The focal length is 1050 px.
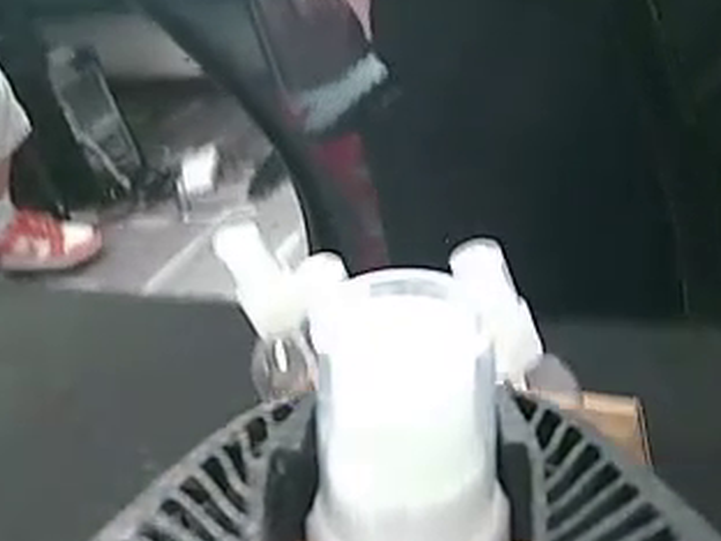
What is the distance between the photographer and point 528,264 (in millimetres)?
755

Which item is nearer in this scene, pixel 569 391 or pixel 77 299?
pixel 569 391

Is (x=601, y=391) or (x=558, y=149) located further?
(x=558, y=149)

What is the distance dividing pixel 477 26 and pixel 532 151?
105 millimetres

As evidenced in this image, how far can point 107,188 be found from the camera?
6.289 feet

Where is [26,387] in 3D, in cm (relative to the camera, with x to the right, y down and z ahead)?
(-17.1, 6.0, 56.6)

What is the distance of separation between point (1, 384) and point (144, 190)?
1.334 metres

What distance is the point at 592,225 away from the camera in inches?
28.28

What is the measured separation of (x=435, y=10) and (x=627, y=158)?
0.165 metres

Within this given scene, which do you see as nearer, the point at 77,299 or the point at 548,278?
the point at 77,299

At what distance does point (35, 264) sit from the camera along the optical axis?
5.875 ft

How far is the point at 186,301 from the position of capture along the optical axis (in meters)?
0.583

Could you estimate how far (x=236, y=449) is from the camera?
0.385 ft

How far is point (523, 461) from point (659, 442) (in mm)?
320

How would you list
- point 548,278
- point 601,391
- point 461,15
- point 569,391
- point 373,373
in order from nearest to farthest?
point 373,373
point 569,391
point 601,391
point 461,15
point 548,278

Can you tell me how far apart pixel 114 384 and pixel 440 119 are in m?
0.276

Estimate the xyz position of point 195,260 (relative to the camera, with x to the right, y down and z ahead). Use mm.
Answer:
(-260, -17, 1700)

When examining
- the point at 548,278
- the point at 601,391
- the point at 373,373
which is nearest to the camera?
the point at 373,373

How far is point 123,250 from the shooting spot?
179.5 cm

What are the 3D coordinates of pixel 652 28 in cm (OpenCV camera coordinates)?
(16.8, -13.9, 58.4)

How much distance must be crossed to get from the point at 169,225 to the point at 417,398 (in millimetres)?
1732

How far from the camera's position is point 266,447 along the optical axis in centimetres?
11.8

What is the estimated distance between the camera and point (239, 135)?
1.971 meters
